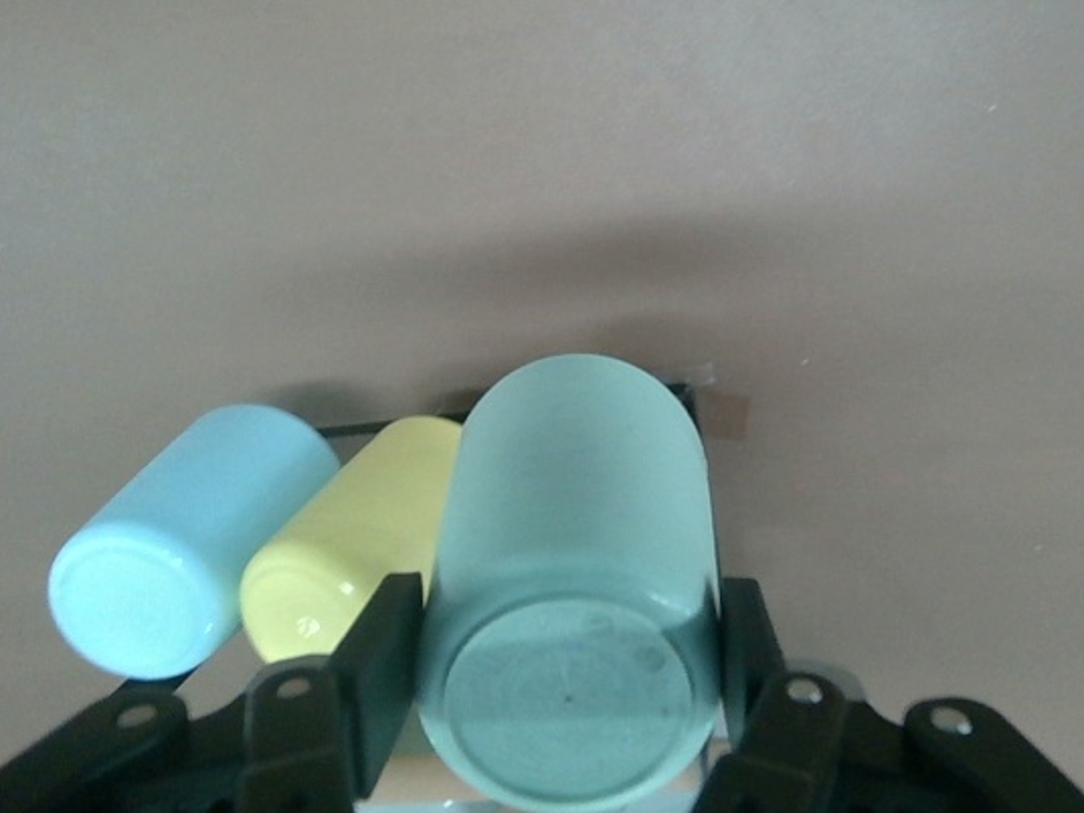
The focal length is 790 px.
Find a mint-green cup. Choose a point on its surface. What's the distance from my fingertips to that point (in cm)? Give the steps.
Where the fingertips would meet: at (576, 615), depth ≈ 16.4 cm
Mint-green cup: at (567, 690), depth ≈ 14.1 cm
Ahead = object depth - fingertip depth = 14.1 - 16.4 = -2.3 cm
Right of the fingertips ≈ 0.0 cm
Down from the fingertips ≈ 0.6 cm
Total distance = √(ahead² + right² + down²) = √((-2.3)² + 0.0² + 0.6²) = 2.4 cm
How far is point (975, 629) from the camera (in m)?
0.398
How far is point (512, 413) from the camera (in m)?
0.196
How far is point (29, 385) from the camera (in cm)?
40.4
